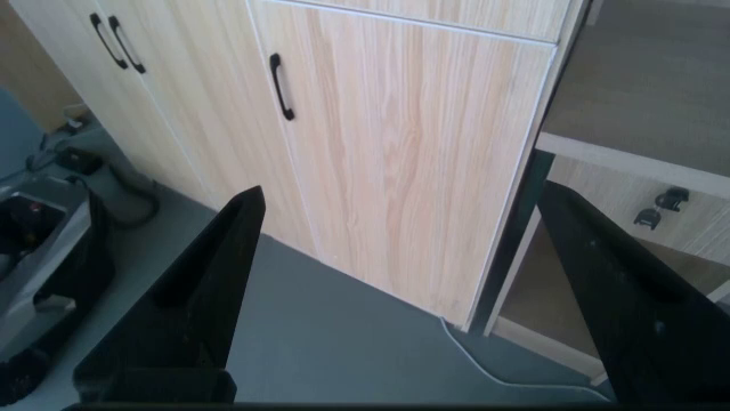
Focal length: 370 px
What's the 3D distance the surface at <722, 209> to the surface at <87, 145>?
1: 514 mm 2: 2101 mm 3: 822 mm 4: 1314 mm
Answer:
2: 2101 mm
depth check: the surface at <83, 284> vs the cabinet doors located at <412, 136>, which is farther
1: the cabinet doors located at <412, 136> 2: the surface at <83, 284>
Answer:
2: the surface at <83, 284>
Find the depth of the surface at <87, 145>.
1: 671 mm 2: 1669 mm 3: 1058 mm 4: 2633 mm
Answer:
2: 1669 mm
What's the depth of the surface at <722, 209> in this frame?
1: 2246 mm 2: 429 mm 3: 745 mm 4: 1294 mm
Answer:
2: 429 mm
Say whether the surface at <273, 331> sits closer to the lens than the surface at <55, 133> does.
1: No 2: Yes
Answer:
2: Yes
